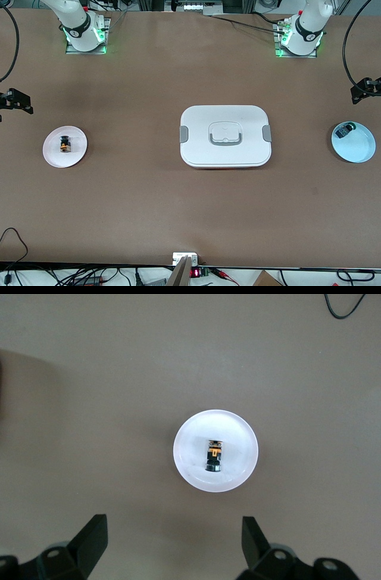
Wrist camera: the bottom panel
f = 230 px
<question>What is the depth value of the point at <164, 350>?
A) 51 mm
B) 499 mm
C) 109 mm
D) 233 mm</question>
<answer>B) 499 mm</answer>
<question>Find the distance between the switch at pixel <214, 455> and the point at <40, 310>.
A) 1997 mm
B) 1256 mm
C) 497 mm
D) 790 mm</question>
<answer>C) 497 mm</answer>
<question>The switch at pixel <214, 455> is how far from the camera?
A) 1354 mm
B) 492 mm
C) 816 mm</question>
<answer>B) 492 mm</answer>
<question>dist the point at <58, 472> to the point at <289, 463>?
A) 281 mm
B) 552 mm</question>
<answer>B) 552 mm</answer>
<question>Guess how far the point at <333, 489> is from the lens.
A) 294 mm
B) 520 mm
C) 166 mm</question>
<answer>B) 520 mm</answer>
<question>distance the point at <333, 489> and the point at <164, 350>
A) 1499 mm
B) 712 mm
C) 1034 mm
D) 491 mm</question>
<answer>D) 491 mm</answer>
